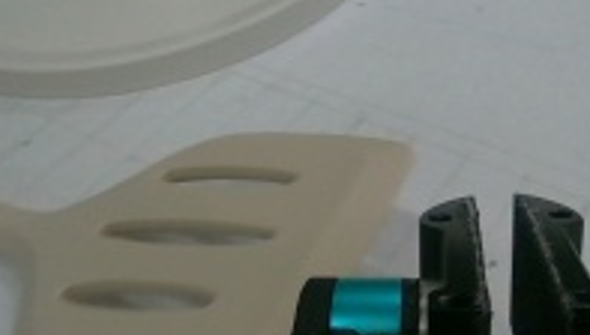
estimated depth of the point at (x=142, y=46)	9.7 inches
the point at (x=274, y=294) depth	5.5 inches
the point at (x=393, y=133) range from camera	8.1 inches
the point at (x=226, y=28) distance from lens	9.6 inches
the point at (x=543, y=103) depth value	7.9 inches
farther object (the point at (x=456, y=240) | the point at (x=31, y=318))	the point at (x=31, y=318)
